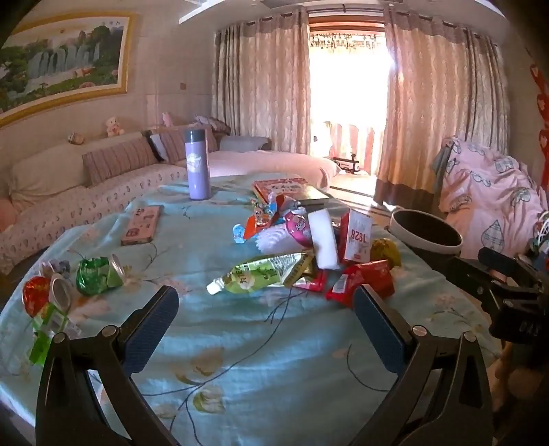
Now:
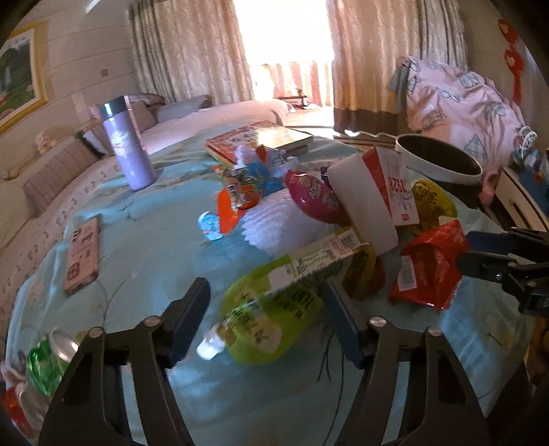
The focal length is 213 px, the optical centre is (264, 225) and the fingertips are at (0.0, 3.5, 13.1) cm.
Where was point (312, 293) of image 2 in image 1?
[277, 272]
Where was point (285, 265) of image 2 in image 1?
[270, 258]
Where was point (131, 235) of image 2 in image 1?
[184, 225]
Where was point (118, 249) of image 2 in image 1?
[171, 230]
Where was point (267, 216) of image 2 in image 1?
[270, 233]
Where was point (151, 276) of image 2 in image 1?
[192, 250]
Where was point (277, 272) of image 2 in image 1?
[265, 259]
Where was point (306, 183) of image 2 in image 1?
[296, 220]
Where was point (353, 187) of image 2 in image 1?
[318, 228]
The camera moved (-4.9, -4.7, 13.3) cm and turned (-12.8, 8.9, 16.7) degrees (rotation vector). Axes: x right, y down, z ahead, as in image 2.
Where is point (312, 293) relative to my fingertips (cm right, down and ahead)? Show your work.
Match in image 1: (277, 272)
Lens distortion: small
Corrected for the turn = (277, 272) rotated by (12.8, -8.9, -16.7) degrees = (250, 223)
Disparity in y = 223 - 293 = -70 px
Pixels from centre = 223 - 225 = -2 px
Depth = (focal length * move down - pixels from centre * move ahead) / disparity = (213 * (-4.7) - (-2) * 13.3) / (-70) = (-1001.1 - (-26.6)) / (-70) = -974.5 / (-70) = 13.9 cm
Right of the camera ≈ 3.3 cm
Down from the camera ≈ 4.7 cm
Offset = (right, down, depth) - fingertips = (3.3, 4.7, 13.9) - (0.0, 3.5, 13.1) = (3.3, 1.2, 0.8) cm
If I closed now, would that point be between the fingertips? maybe
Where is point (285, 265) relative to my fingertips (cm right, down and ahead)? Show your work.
Match in image 1: (270, 258)
Lens distortion: small
Corrected for the turn = (270, 258) rotated by (12.8, -8.9, -16.7) degrees = (240, 212)
Disparity in y = 212 - 265 = -53 px
Pixels from centre = 212 - 225 = -13 px
Depth = (focal length * move down - pixels from centre * move ahead) / disparity = (213 * (-4.7) - (-13) * 13.3) / (-53) = (-1001.1 - (-172.9)) / (-53) = -828.2 / (-53) = 15.6 cm
Right of the camera = (x - centre x) * depth / focal length = (285 - 264) * 15.6 / 213 = 1.5 cm
Down from the camera = (y - centre y) * depth / focal length = (265 - 225) * 15.6 / 213 = 2.9 cm
Offset = (right, down, depth) - fingertips = (1.5, 2.9, 15.6) - (0.0, 3.5, 13.1) = (1.5, -0.6, 2.5) cm
If I closed now, would that point be between the fingertips? no
